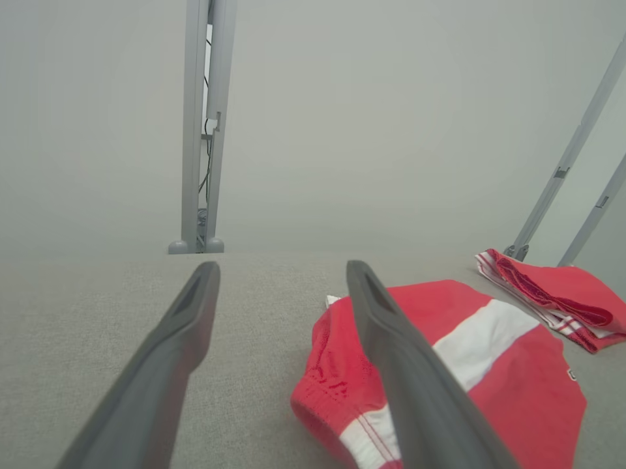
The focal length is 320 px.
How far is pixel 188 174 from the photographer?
0.588 metres

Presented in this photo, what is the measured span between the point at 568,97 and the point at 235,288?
0.987 metres

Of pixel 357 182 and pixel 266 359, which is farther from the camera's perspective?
pixel 357 182

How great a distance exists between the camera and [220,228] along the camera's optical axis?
672 mm

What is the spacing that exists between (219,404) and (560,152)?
3.614 ft

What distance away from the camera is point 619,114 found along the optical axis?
852mm

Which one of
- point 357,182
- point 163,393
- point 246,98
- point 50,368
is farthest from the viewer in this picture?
point 357,182

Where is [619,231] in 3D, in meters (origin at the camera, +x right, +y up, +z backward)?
(0.801, 0.008, -0.865)

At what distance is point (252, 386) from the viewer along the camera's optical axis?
220 millimetres

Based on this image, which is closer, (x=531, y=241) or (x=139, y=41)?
(x=139, y=41)

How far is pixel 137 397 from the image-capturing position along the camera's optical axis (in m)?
0.057

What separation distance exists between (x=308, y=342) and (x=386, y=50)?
1.935ft

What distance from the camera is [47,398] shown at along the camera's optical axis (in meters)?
0.178

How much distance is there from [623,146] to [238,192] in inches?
38.37

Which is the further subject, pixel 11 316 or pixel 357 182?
pixel 357 182

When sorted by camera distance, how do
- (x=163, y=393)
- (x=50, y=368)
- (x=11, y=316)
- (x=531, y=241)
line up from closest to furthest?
(x=163, y=393) < (x=50, y=368) < (x=11, y=316) < (x=531, y=241)

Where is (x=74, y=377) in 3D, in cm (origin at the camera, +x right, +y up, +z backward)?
(-16.0, -9.6, -19.4)

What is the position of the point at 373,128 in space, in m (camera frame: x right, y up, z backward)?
(0.127, 0.224, -0.695)

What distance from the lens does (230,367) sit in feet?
0.753

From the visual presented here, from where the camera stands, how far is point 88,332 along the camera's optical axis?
23.2 cm

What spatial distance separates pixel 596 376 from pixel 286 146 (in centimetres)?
56.7

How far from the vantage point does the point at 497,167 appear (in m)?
0.873

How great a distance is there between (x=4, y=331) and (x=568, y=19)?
3.664 feet
